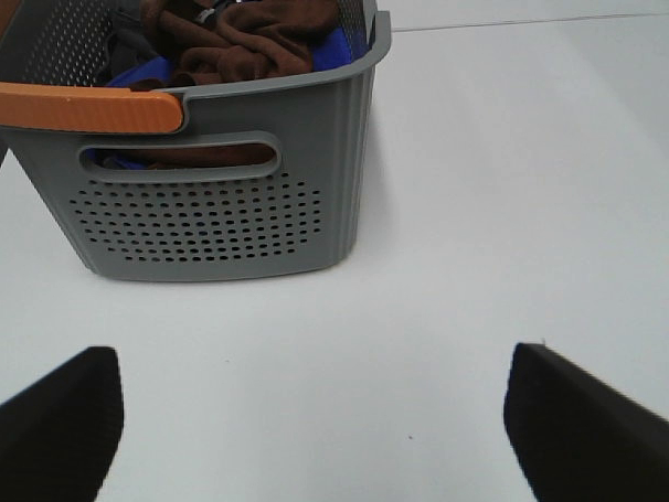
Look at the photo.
the orange handle L/R of the gripper - left
the grey perforated basket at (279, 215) lateral side relative to the gripper - left
wrist cam up-down from the gripper axis to the orange handle - up by 3 cm
